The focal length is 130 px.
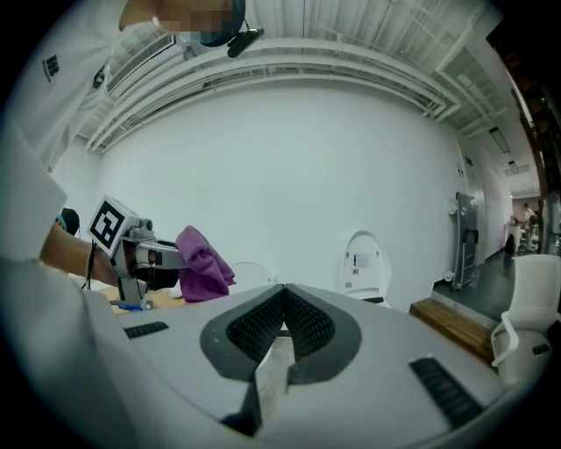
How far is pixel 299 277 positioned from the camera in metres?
0.98

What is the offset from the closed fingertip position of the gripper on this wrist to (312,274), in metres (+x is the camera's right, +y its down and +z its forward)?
(0.246, 0.379, 0.867)

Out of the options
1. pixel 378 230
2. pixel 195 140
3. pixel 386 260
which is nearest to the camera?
pixel 386 260

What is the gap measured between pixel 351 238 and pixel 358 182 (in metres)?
0.46

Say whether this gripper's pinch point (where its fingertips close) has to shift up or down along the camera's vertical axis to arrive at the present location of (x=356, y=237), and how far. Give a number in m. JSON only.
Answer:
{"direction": "down", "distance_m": 0.076}

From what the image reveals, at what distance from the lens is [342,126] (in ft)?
3.21

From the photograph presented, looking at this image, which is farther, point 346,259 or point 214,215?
point 214,215

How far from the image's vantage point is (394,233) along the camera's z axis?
3.038 feet

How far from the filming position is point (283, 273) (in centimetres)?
99.1

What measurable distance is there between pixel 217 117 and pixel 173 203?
3.192ft

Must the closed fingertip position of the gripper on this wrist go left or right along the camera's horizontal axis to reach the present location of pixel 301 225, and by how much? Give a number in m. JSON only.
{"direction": "right", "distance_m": 0.153}

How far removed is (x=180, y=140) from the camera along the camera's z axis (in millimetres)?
1107

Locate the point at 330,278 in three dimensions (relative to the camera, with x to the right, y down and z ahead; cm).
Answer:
(38.8, 46.5, 95.9)

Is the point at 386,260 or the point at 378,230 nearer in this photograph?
the point at 386,260

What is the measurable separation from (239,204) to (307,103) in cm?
114.9

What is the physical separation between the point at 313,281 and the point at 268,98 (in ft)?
5.70

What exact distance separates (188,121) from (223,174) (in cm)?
92.7

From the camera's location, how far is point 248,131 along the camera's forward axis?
3.421 feet

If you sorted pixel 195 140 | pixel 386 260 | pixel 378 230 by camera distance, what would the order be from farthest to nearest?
pixel 195 140 > pixel 378 230 > pixel 386 260

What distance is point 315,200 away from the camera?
3.241 ft

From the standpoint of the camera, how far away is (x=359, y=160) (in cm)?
96.5

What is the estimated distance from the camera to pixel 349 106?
0.97 metres

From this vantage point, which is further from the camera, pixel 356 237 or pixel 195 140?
pixel 195 140

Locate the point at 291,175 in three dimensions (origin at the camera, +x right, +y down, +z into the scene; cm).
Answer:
(7.6, -34.4, 100.5)

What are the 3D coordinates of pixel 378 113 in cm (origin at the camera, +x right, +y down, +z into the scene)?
(98.5, -108.5, 94.8)

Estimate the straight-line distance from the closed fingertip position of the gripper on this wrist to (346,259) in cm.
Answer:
92.6

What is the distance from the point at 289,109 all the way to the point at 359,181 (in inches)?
36.05
